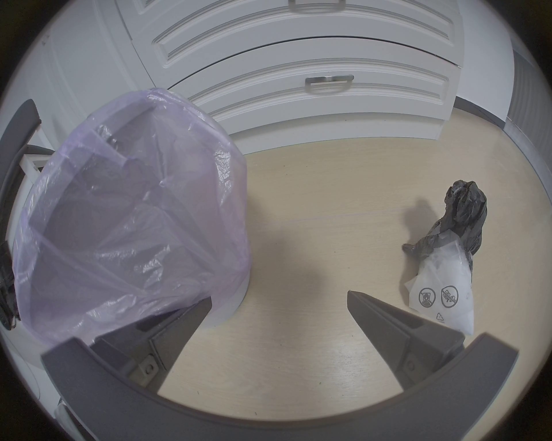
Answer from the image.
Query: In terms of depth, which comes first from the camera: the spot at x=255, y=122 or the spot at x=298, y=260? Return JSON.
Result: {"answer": "spot at x=298, y=260"}
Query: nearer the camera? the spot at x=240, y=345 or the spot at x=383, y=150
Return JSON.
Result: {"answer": "spot at x=240, y=345"}
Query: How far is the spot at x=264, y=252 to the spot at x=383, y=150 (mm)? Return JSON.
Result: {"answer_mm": 382}
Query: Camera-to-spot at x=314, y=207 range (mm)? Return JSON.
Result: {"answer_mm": 276}
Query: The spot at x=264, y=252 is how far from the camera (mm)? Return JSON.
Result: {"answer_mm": 252}
